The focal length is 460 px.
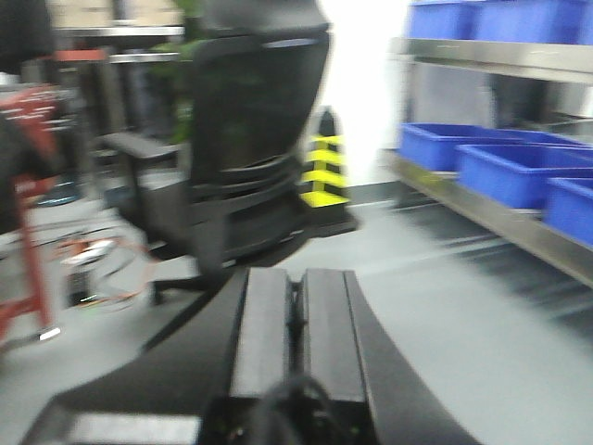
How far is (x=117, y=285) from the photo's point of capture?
1.84m

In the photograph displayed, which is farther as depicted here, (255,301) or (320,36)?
(320,36)

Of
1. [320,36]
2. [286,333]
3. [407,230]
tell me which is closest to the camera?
[286,333]

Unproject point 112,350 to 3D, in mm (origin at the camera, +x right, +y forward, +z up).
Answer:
(-563, 1475, -481)

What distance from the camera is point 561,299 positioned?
1.71 metres

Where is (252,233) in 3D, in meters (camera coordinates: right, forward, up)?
(-0.100, 1.300, -0.091)

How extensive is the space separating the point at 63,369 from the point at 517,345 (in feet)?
4.66

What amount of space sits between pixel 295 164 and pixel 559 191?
0.83m

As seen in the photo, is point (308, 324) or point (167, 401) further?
point (308, 324)

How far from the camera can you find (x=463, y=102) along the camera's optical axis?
8.539ft

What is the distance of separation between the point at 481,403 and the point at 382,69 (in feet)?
5.62

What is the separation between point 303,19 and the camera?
3.793ft

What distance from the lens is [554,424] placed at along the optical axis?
3.868ft

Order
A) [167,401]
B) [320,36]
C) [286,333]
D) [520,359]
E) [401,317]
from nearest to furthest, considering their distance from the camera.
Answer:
[167,401] → [286,333] → [320,36] → [520,359] → [401,317]

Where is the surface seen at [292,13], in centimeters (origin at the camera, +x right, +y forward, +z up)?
(1.1, 113.5, 46.6)

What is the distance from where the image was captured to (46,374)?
54.33 inches

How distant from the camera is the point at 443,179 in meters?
1.95

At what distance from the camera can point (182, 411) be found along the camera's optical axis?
0.210 ft

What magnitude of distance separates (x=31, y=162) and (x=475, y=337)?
1.42 metres

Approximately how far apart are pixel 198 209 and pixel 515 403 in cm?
100.5

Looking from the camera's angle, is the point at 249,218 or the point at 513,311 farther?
the point at 513,311

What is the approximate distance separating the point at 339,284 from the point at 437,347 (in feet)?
4.94

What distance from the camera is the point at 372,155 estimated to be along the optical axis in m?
2.57
